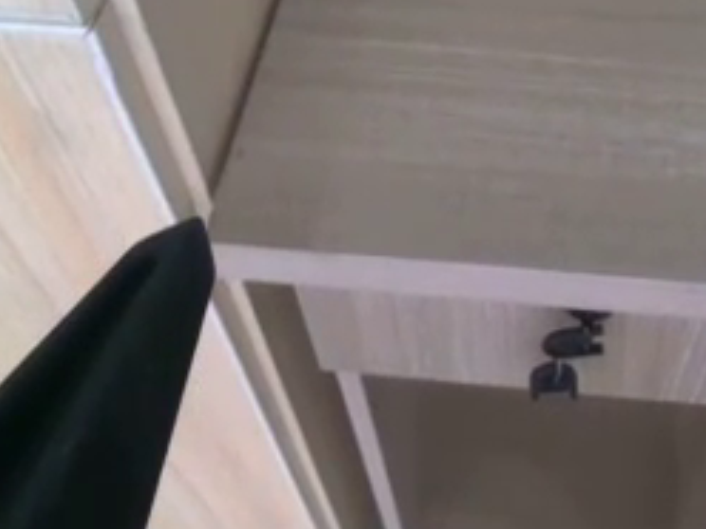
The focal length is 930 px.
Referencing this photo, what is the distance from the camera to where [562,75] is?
45.9 centimetres

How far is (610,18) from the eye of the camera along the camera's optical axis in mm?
480

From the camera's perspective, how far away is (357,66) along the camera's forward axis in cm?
47.5

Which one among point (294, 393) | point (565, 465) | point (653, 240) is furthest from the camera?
point (565, 465)

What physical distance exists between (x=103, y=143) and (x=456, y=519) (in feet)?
2.128

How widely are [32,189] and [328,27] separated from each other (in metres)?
0.166

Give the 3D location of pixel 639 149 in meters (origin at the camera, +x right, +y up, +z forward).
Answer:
(0.134, 0.053, 0.429)

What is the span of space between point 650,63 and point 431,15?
11.5 cm

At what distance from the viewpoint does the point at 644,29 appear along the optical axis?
47.3 cm

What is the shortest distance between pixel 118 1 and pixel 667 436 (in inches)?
30.57

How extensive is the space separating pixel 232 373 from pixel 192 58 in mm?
208

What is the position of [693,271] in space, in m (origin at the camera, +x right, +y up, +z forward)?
(0.145, -0.004, 0.388)

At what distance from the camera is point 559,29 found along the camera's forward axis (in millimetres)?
478

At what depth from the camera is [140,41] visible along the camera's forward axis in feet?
1.203

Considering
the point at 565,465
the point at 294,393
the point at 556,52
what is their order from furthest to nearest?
the point at 565,465
the point at 294,393
the point at 556,52

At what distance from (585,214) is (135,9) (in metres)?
0.201

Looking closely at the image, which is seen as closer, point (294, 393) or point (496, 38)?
point (496, 38)

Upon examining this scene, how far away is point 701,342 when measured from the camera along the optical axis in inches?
17.83

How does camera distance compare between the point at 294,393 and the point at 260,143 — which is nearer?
the point at 260,143

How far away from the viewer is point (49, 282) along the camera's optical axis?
0.499 meters

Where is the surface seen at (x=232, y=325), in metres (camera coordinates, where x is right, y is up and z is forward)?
(-0.063, -0.034, 0.514)

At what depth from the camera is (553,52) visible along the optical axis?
0.469m

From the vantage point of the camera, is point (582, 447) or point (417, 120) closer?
point (417, 120)
